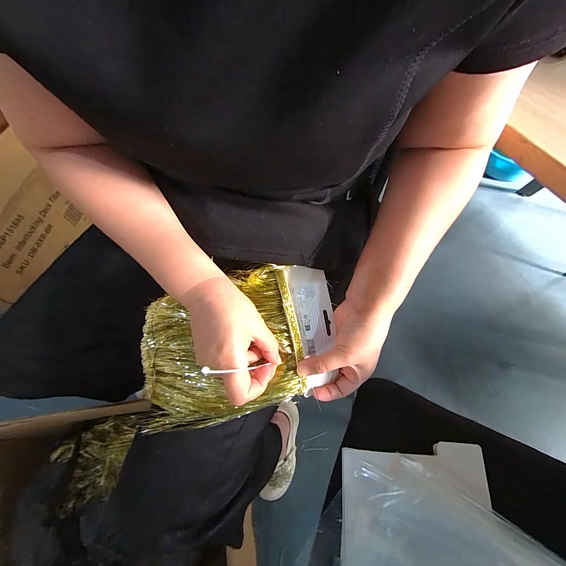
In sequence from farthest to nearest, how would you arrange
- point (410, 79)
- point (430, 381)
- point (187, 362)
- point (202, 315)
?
point (430, 381), point (187, 362), point (202, 315), point (410, 79)

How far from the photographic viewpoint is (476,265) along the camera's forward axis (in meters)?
1.125

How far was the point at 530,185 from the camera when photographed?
1.195m

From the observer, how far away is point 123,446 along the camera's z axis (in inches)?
23.26

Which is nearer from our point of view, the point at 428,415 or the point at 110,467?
the point at 428,415

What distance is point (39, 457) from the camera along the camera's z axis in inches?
25.46

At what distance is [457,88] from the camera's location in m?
0.202

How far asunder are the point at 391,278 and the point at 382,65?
184 millimetres

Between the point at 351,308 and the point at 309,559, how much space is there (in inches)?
13.61

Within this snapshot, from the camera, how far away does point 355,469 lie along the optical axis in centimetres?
33.4

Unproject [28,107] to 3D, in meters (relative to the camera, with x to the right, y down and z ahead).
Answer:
(-0.221, -0.152, 0.214)

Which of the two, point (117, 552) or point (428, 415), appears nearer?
point (428, 415)

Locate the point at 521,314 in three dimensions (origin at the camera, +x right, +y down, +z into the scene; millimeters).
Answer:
(924, 123, 959)

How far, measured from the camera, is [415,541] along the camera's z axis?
29.2 cm

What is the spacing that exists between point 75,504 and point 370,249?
2.724 feet

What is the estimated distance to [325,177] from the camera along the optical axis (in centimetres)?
21.2

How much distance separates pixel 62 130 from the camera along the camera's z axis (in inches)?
9.23

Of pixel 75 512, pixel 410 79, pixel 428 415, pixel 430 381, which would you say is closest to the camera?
pixel 410 79

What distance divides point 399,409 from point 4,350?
62.6 cm

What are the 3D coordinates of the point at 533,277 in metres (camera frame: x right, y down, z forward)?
(1.045, -0.023, 1.031)

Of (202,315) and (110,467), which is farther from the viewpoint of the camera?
(110,467)

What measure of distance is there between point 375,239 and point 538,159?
0.613 ft

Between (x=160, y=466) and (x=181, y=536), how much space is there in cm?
48.1
